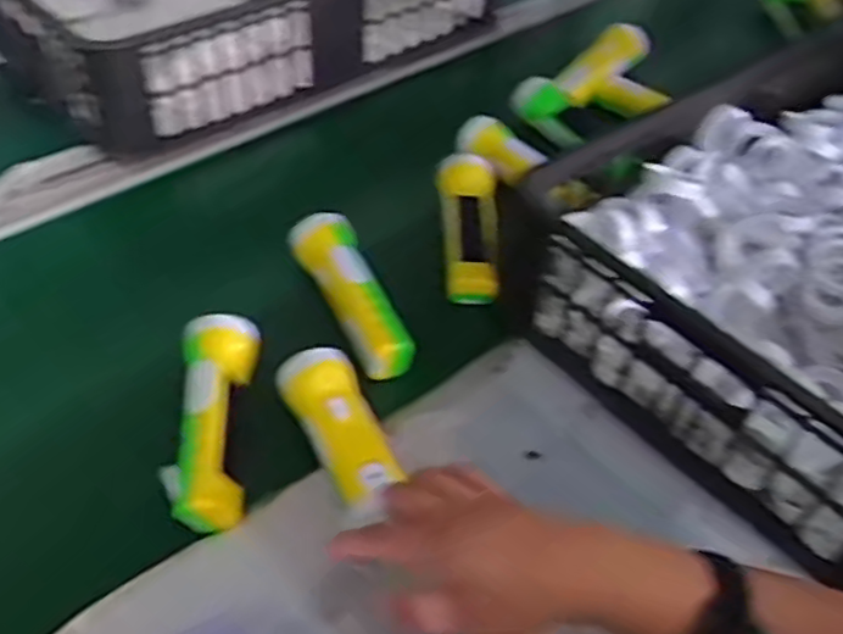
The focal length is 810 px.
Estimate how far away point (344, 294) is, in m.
0.675
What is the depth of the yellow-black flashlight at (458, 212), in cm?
77.8
